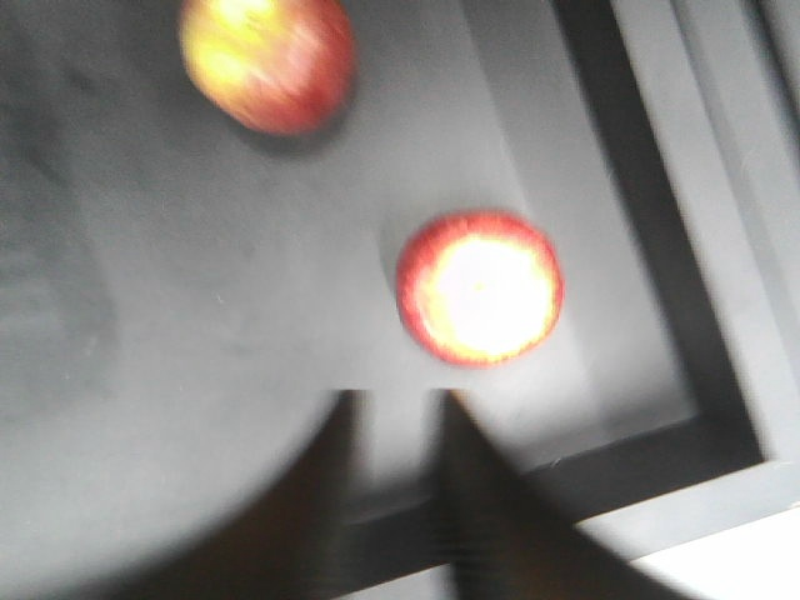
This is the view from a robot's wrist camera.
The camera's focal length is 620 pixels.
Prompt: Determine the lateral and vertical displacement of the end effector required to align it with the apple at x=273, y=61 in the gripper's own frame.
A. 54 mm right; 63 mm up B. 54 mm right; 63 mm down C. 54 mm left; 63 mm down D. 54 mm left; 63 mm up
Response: D. 54 mm left; 63 mm up

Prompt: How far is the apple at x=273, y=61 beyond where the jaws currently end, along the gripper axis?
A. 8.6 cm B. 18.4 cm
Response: B. 18.4 cm

